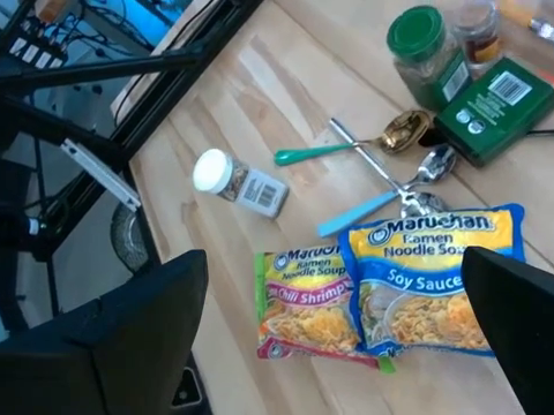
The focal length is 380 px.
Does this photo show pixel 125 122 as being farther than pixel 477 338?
Yes

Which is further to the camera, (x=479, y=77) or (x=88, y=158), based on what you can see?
(x=88, y=158)

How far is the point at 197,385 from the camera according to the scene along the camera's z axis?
0.44m

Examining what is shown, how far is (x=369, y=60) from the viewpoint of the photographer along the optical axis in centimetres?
43.1

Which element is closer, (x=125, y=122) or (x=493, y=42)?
(x=493, y=42)

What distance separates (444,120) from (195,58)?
1.432 feet

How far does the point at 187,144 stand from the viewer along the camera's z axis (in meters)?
0.60

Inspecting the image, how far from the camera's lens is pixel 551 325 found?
7.5cm

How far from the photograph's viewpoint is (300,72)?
1.628ft

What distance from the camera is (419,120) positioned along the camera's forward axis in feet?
1.13

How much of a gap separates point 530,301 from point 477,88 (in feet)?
0.94

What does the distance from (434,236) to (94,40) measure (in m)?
1.77

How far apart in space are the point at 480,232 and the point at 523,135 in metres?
0.10

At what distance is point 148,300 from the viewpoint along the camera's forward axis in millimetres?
78

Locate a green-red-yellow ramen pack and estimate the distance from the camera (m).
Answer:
[309, 302], 0.333 m

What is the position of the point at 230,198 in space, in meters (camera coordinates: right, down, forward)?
(-0.047, -0.009, 0.394)

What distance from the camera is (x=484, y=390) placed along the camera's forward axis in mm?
275

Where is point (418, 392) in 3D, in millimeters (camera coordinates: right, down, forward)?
(118, 154, 302)
